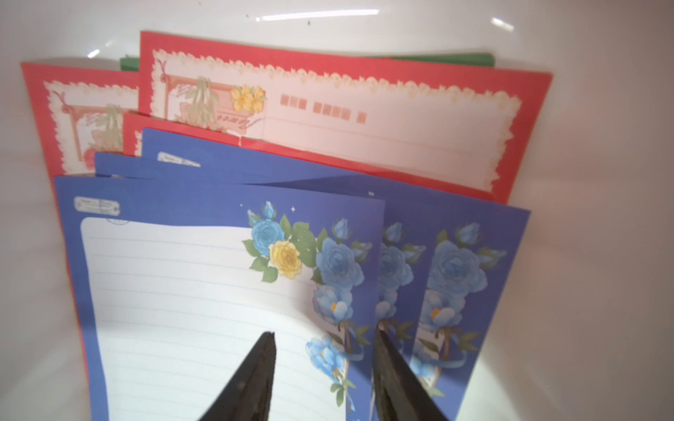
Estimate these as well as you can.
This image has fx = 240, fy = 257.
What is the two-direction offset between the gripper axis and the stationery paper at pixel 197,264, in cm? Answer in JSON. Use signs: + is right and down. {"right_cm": -6.4, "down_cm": -1.3}
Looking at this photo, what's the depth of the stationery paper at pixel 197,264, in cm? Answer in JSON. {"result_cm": 11.7}
